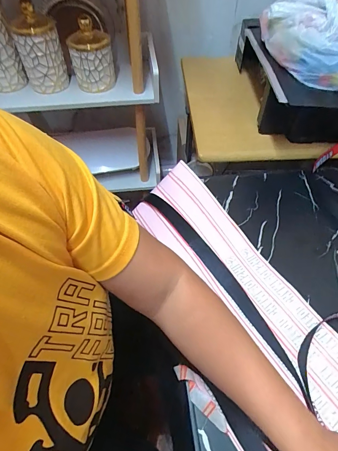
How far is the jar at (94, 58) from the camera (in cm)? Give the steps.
Opposite edges: (81, 14), (101, 92)
Real size ≈ 20.9 cm
Apparent size = √((101 - 81)² + (92 - 14)²) = 81 px
Focal length ≈ 300 px
Distance = focal length × real size / apparent size = 300 × 20.9 / 81 = 77.4 cm
